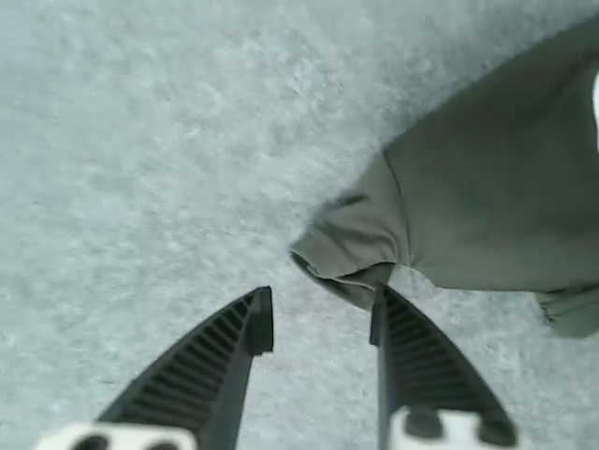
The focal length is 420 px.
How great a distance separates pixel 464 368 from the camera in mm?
90

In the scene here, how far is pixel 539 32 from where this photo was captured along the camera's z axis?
183 mm

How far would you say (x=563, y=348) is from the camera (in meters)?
0.203

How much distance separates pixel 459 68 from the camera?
0.191m

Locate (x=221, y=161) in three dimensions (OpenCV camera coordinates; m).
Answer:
(-0.036, -0.030, 0.220)

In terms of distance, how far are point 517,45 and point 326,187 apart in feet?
0.339

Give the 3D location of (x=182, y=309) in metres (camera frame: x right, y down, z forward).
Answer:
(-0.062, 0.051, 0.245)

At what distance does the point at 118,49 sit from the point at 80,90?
1.20 inches

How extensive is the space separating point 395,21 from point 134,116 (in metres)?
0.137

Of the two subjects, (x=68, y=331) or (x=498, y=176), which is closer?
(x=498, y=176)

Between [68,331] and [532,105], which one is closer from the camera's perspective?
[532,105]

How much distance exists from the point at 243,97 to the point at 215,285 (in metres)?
0.102

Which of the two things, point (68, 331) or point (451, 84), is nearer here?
point (451, 84)

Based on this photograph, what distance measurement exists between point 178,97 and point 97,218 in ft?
0.286

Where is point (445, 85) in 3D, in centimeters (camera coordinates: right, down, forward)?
(7.0, -6.1, 19.3)

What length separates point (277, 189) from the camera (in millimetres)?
216

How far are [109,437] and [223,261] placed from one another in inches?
6.39

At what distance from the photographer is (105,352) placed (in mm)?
263

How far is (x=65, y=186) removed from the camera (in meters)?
0.244

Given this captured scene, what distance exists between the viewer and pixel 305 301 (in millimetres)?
226

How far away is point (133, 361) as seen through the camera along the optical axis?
259 mm
